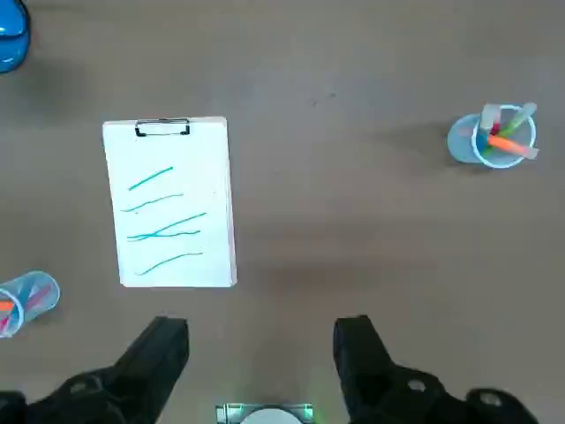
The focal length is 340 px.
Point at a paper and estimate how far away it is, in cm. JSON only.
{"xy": [169, 180], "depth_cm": 61.2}
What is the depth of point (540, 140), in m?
0.580
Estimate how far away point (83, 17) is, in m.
0.568
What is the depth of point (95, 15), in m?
0.566
